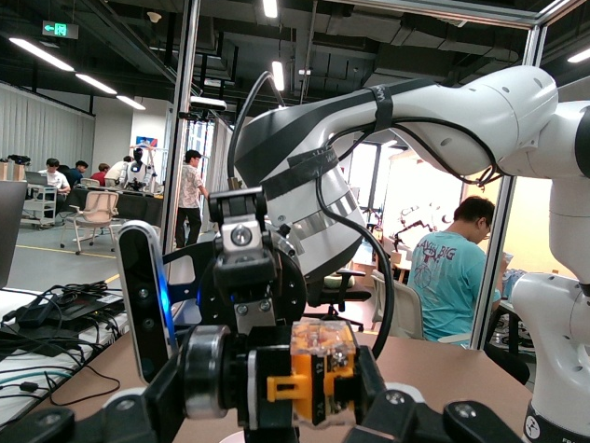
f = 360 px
the orange switch at pixel (318, 376) depth estimate (cm):
12.7
depth gap the spot at (539, 39) vs the spot at (436, 419) (cm):
108.3
the spot at (254, 426) distance to camera (cm):
12.5
sensor-to-spot at (221, 206) distance (cm):
16.8
the spot at (487, 425) z distance from camera (cm):
9.6
closer to viewer the spot at (502, 76) vs the spot at (171, 414):
spot at (171, 414)
d(the orange switch at pixel (318, 376), the spot at (502, 76)) (cm):
45.0
